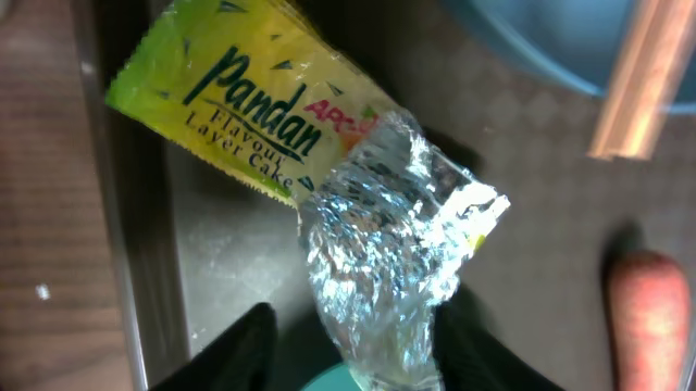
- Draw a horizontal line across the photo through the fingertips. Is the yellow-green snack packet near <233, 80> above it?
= Yes.
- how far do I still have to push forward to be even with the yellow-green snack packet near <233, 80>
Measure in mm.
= 35
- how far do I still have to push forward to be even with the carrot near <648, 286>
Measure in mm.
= 49
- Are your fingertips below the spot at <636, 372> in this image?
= No.
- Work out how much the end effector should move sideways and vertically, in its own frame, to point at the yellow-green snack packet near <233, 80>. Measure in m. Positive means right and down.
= -0.033, -0.057
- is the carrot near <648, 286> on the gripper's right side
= Yes.
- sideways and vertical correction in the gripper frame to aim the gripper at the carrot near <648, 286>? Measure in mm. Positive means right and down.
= 131, 30
